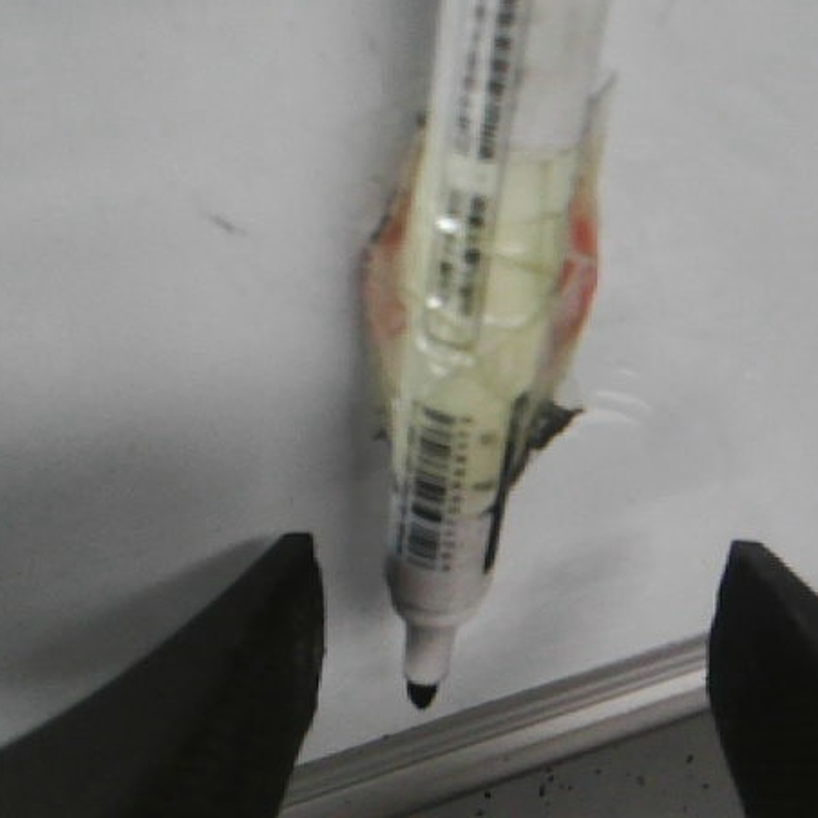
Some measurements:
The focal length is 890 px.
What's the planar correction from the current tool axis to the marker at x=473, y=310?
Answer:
Left 0.5 centimetres, then up 4.2 centimetres.
